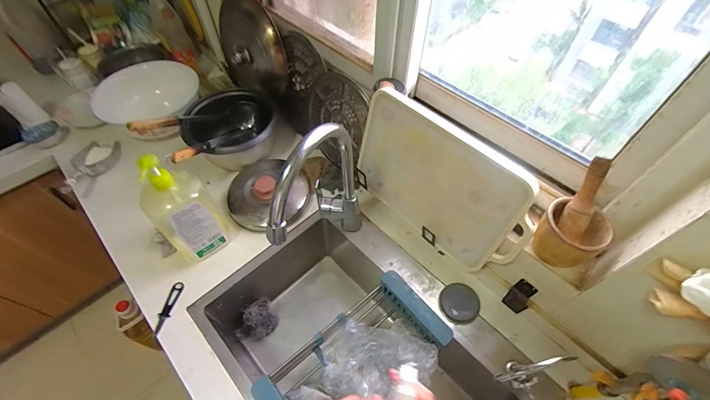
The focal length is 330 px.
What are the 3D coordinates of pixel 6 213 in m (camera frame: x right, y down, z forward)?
(-1.064, 0.042, 1.012)

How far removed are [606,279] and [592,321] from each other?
0.477 feet

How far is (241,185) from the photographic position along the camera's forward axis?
93.1cm

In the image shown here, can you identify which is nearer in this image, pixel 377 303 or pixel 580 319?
pixel 580 319

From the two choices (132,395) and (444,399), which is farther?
(132,395)

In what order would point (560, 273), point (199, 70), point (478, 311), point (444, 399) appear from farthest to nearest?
point (199, 70)
point (444, 399)
point (478, 311)
point (560, 273)

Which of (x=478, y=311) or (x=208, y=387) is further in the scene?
(x=478, y=311)

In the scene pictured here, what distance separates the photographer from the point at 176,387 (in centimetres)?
134.3

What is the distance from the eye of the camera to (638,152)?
535mm

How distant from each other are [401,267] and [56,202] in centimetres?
112.8

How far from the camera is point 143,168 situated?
0.581 m

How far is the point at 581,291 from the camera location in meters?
0.581

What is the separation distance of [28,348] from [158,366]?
1.957 feet

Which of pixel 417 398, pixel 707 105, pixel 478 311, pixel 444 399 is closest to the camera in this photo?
pixel 417 398

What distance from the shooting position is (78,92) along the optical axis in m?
1.104

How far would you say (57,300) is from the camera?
1.351 m

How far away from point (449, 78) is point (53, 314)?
1.776m

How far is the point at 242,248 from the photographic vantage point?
2.629 ft

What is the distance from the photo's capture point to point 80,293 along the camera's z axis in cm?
140.8

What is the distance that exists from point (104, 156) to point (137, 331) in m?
0.728

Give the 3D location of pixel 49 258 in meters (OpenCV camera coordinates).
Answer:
(-1.118, 0.213, 1.211)

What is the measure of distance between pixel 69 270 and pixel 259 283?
997 mm

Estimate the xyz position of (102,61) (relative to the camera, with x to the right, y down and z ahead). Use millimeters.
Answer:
(-893, -489, 1171)
